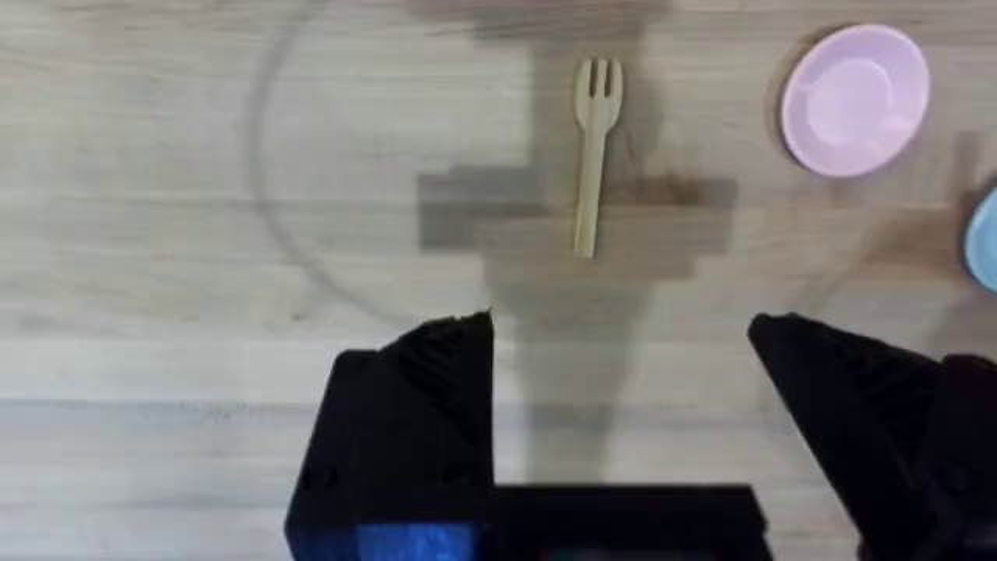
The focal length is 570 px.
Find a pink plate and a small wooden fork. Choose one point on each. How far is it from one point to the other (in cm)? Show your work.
Pink plate: pixel (857, 92), depth ≈ 31.7 cm
Small wooden fork: pixel (600, 75), depth ≈ 31.6 cm
Difference across the image ≈ 14.4 cm
Depth difference = 31.7 - 31.6 = 0.1 cm
Straight-line distance = sqrt(difference across the image^2 + depth difference^2) = sqrt(14.4^2 + 0.1^2) = 14.4 cm
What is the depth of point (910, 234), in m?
0.35
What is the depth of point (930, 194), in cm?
34.1
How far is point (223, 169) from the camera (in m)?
0.33
